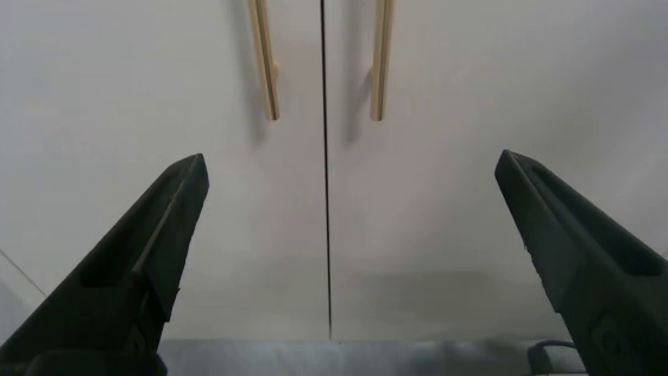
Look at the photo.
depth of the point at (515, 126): 33 centimetres
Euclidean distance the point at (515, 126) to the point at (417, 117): 9 centimetres
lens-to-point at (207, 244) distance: 43 centimetres
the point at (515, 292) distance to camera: 53 centimetres
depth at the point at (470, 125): 33 centimetres
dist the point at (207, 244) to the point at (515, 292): 41 centimetres
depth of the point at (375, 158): 35 centimetres
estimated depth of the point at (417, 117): 32 centimetres
